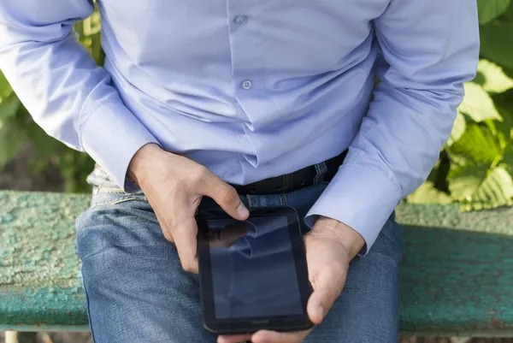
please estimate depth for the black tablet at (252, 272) 5.6 ft.
